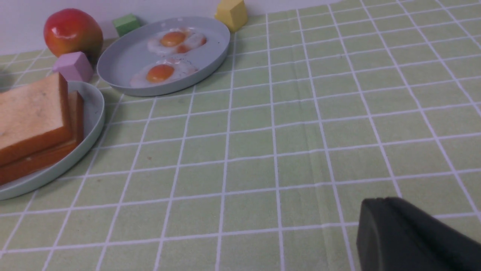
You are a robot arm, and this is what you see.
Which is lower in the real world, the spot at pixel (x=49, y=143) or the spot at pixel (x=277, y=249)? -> the spot at pixel (x=277, y=249)
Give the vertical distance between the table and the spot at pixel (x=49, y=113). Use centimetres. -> 4.5 centimetres
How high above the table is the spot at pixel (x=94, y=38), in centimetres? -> 3.6 centimetres
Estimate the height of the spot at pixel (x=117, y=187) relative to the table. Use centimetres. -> 0.0 centimetres
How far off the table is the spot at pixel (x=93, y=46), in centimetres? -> 2.8 centimetres
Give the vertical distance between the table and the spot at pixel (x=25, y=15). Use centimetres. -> 5.8 centimetres
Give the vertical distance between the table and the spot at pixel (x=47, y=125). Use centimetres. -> 4.5 centimetres
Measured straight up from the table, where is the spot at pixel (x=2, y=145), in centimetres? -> 4.5 centimetres
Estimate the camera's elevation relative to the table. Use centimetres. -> 23.6 centimetres
